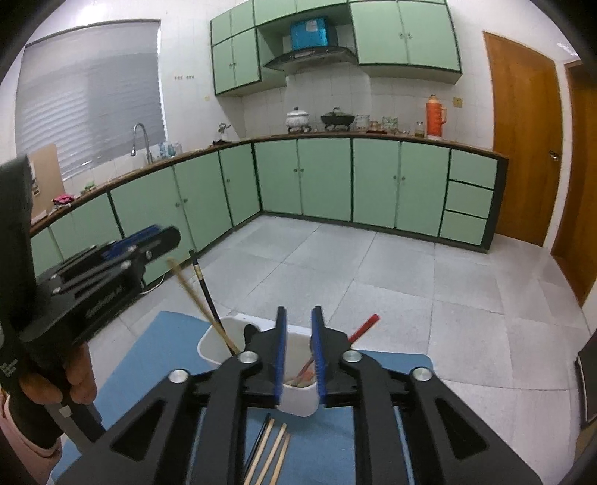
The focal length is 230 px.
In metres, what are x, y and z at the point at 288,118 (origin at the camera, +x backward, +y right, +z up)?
(-1.830, -0.088, 1.242)

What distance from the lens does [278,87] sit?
200.8 cm

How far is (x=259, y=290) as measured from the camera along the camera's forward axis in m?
1.306

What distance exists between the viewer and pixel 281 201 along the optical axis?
6.965 ft

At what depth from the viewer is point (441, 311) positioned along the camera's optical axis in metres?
1.008

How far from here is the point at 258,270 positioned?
57.87 inches

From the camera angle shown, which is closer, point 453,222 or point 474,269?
point 474,269

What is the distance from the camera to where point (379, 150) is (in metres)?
1.457

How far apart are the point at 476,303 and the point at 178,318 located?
4.597 ft

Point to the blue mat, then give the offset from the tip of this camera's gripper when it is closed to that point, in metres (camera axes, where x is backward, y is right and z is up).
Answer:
[156,358], offset (-0.221, -0.277, -0.167)

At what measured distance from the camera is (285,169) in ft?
6.312

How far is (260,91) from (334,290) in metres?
2.303

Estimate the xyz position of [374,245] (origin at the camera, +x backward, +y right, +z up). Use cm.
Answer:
(-162.3, 56.0, 6.3)

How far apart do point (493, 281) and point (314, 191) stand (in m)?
1.581

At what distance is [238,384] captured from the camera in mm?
64

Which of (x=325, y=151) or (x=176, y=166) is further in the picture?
(x=325, y=151)

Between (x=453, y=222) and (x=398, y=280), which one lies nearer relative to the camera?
(x=398, y=280)

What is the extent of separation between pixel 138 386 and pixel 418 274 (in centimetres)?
143.9
